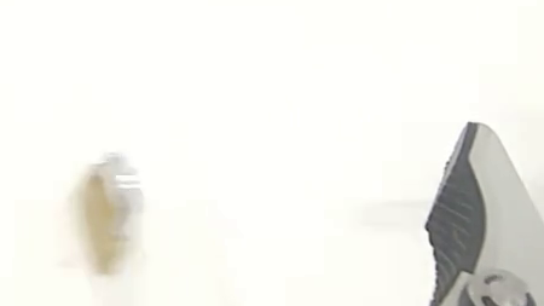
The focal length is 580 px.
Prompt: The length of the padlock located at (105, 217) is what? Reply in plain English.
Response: Best guess, 6.1 cm.

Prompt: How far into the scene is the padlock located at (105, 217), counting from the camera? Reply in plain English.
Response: The padlock located at (105, 217) sits about 27.2 cm away.

